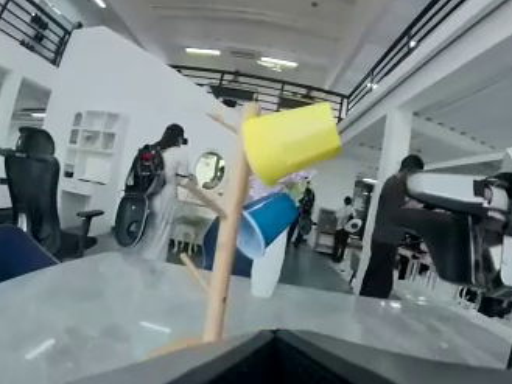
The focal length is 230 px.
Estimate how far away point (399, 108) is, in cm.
250.2
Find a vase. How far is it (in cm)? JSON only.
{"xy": [266, 268], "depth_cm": 55.9}
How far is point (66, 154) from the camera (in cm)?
314.6
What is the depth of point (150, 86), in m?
3.252
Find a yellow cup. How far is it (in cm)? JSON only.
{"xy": [284, 143], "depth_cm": 19.0}
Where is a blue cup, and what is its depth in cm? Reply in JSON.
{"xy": [266, 218], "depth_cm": 26.9}
